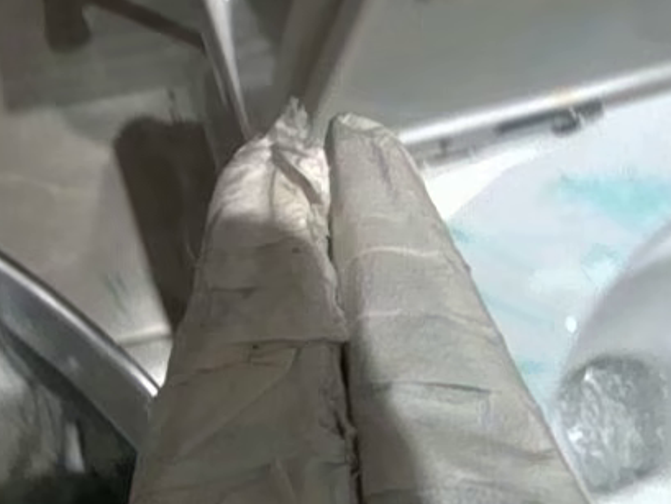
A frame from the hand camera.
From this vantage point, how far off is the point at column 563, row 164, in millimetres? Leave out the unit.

482

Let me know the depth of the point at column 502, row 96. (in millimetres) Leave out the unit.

441

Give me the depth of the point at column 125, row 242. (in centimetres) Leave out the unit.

85.5

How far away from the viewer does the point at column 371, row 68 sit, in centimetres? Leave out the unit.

36.7

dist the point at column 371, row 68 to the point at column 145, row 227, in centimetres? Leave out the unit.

52.2

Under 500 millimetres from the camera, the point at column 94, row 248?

No

